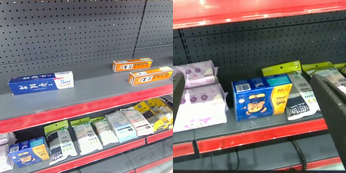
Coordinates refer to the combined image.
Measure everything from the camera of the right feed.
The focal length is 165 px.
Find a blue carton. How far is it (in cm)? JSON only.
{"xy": [261, 97], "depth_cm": 46.3}
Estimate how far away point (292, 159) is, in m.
0.85
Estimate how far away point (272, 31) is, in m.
0.64
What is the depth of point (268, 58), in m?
0.72
